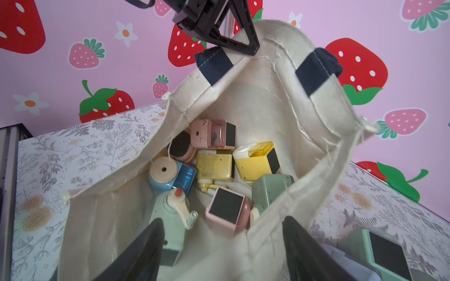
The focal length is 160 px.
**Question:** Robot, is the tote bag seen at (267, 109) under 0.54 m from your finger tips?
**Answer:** Yes

